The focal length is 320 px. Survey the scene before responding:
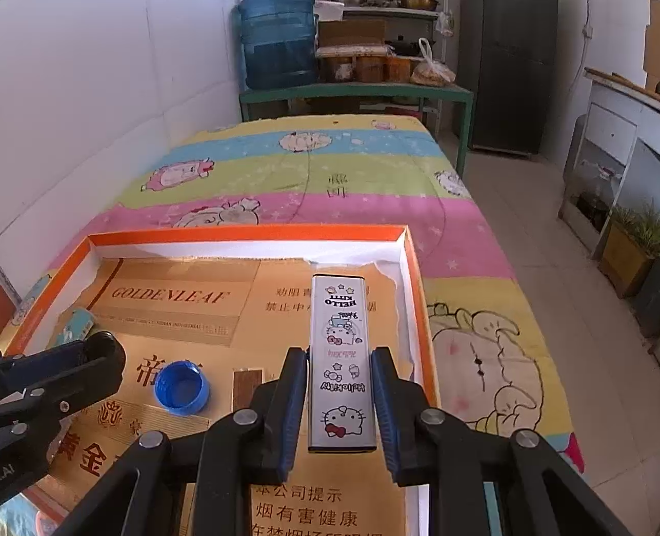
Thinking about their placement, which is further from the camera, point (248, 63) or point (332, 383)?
point (248, 63)

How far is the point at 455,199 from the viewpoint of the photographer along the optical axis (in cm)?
32.0

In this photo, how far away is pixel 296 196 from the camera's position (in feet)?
1.092

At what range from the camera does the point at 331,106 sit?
163.0cm

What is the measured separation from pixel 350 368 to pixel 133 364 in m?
0.151

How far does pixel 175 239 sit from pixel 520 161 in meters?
2.229

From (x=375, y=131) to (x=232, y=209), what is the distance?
12.78 inches

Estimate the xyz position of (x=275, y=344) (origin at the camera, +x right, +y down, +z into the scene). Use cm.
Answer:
(-3.4, 4.6, 18.6)

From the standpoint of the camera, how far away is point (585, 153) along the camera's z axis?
3.277ft

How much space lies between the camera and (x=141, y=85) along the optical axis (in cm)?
43.7

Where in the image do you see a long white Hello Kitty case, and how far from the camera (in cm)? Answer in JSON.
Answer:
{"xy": [342, 358], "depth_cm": 12.0}

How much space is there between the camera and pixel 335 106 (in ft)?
5.340

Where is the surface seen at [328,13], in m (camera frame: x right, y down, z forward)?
(-0.015, -1.103, 1.029)

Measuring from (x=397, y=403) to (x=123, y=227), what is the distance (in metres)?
0.361

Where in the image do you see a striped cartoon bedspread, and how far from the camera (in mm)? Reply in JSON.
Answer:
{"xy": [323, 173], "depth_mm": 376}

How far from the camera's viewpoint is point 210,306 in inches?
8.33

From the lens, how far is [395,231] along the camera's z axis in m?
0.222

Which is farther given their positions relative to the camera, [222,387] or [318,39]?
[318,39]

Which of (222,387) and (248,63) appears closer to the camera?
(222,387)
